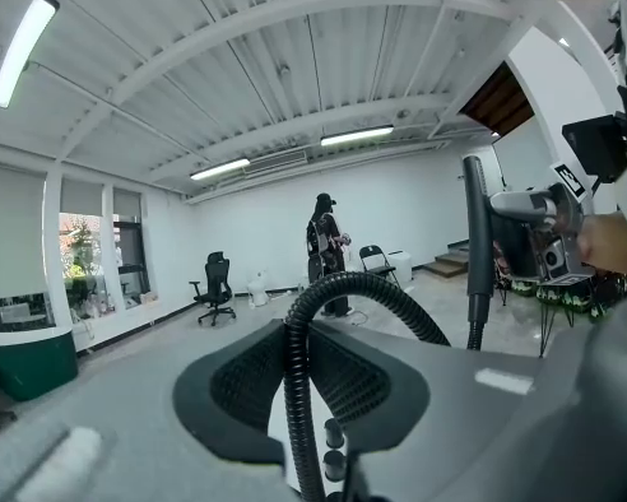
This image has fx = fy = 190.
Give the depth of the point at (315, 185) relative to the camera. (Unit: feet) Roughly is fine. 13 ft
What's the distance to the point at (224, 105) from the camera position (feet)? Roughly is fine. 6 ft
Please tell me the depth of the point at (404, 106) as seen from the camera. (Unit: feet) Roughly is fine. 7 ft
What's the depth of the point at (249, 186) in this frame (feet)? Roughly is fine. 13 ft
